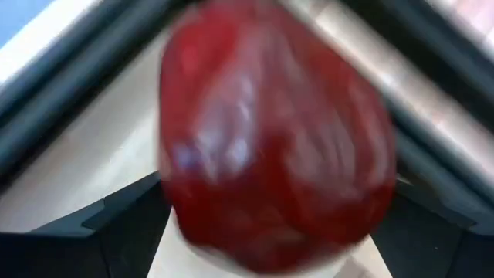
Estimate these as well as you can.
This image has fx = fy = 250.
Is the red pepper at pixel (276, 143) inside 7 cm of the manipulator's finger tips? Yes
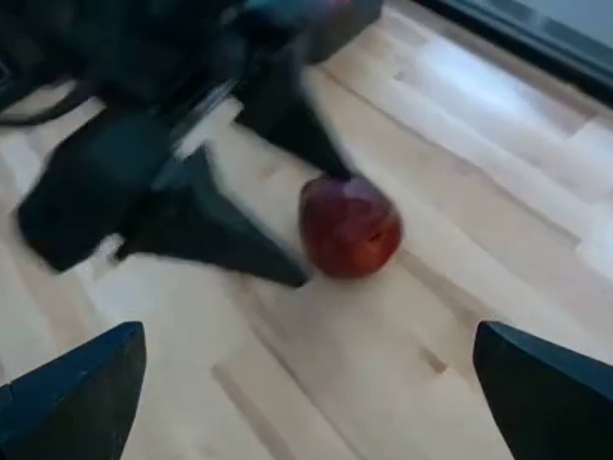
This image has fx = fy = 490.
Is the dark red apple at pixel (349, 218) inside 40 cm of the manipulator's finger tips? Yes
